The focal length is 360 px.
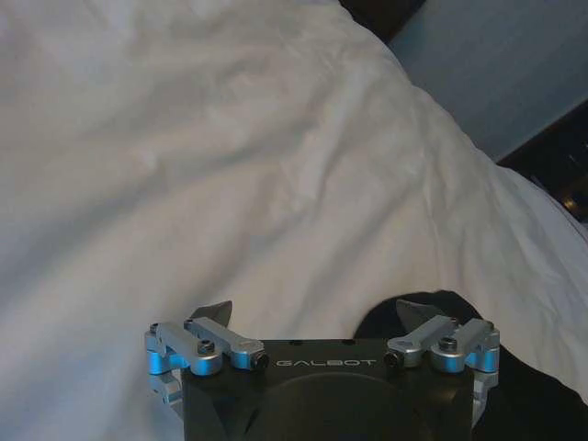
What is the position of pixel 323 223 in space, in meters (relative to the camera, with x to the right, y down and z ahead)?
(0.027, -0.001, 0.343)

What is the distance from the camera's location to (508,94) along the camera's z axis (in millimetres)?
2945

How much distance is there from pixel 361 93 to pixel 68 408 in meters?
0.643

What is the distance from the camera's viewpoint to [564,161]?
2.855 metres

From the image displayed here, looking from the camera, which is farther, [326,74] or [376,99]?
[376,99]

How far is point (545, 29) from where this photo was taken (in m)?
2.656

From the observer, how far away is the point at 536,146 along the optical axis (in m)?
2.999

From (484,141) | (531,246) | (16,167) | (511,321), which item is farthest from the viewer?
(484,141)

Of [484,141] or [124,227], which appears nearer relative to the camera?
[124,227]

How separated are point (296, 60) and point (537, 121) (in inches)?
128.54

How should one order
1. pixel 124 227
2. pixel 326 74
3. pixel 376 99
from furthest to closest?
pixel 376 99, pixel 326 74, pixel 124 227

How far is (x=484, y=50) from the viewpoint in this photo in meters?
2.801

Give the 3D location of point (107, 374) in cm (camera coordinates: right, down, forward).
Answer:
(-8.2, 6.5, 15.6)

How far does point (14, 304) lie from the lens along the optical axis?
14.4 cm

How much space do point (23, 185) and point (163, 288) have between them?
83 mm

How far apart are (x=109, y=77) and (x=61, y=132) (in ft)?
0.231

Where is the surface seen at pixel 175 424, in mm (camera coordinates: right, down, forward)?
(-55, 91, 164)

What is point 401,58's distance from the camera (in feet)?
9.601

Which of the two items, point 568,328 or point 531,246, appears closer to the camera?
point 568,328

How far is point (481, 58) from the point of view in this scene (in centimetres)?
283.3

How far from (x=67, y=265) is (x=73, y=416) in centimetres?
6.5

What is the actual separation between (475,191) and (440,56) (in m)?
2.562

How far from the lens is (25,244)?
6.22 inches
